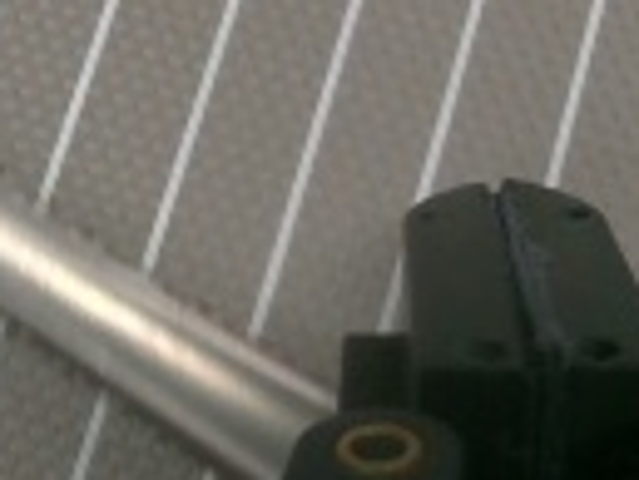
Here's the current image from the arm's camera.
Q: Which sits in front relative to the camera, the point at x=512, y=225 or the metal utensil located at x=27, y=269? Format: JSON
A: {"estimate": "point at x=512, y=225"}
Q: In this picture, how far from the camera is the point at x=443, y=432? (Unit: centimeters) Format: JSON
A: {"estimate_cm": 7.1}
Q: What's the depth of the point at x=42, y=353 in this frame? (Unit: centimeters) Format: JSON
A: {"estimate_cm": 11.3}
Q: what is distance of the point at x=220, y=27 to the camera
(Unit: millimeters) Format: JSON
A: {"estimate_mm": 117}
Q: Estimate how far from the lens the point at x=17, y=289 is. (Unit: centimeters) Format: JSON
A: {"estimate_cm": 11.2}
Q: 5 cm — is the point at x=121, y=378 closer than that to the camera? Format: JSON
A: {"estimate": false}
